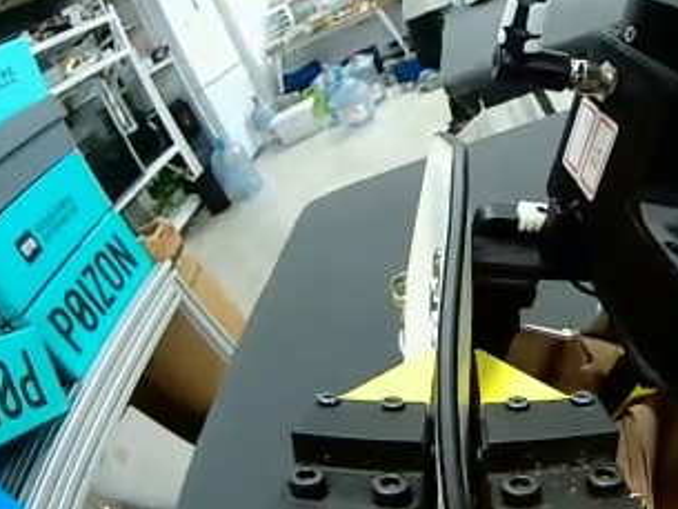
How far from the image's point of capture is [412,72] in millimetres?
3784

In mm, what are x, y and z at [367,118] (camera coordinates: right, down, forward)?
(209, -1054, 3576)

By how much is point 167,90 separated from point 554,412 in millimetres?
4025

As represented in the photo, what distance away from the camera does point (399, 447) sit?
8.0 cm

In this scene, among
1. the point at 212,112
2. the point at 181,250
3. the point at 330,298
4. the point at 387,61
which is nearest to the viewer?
the point at 330,298

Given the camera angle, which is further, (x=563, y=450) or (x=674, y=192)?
(x=674, y=192)

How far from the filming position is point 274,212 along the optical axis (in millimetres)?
3115

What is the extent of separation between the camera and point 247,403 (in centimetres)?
49.0

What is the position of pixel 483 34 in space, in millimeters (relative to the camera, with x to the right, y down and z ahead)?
(402, -639, 1213)

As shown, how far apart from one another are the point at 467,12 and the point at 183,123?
8.738 feet

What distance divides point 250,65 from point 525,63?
4.710 meters

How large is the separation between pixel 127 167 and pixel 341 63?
218.5 cm

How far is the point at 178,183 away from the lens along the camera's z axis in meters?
3.639

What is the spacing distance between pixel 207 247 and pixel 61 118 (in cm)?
240.1

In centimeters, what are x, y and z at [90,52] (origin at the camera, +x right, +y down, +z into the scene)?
(-191.5, -134.1, 288.0)

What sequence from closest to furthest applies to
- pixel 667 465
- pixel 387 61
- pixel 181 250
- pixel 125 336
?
pixel 667 465, pixel 125 336, pixel 181 250, pixel 387 61

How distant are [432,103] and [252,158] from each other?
1.743 metres

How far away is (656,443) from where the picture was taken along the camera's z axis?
0.204 m

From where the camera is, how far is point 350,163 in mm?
3112

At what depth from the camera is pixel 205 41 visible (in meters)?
3.780

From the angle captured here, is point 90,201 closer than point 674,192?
No

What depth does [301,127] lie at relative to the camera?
396.9 centimetres

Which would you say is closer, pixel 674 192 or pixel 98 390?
pixel 674 192
